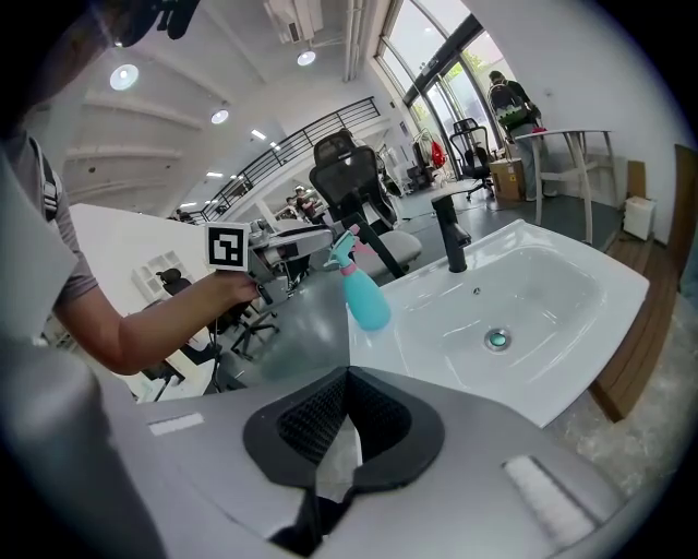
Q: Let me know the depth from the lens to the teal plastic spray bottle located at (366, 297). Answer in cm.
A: 32.5 cm
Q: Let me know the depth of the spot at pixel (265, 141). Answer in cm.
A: 507.3 cm
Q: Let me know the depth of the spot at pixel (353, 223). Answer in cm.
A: 95.8 cm
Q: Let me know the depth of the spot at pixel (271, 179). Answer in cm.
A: 470.4 cm
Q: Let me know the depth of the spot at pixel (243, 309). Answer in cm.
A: 154.2 cm
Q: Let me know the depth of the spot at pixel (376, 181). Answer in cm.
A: 111.8 cm
